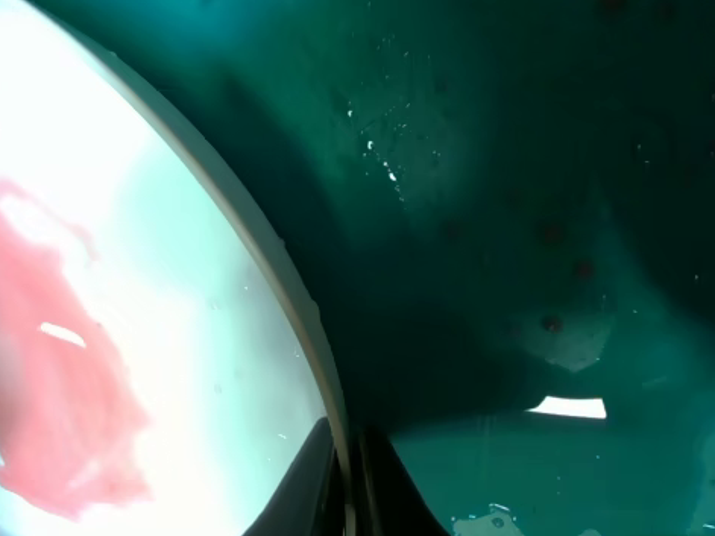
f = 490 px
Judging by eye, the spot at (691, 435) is 9 cm from the camera.
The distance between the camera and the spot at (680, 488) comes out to 9 cm.
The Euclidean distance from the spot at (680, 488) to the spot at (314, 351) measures 7 cm.
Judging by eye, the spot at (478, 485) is 10 cm from the camera.
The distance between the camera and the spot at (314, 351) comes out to 10 cm.
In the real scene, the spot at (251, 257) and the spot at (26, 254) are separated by 6 cm, point to point.
